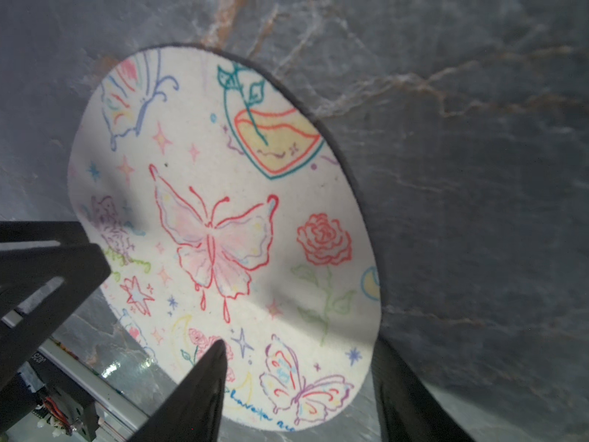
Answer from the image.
ok so point (369,185) and point (224,292), which one is further away from the camera in this shot
point (224,292)
i need the depth for point (325,266)
approximately 9.0 centimeters
i need the depth for point (458,286)
approximately 7.4 centimeters
How far does the camera sit from point (467,299)?
approximately 7.4 centimeters
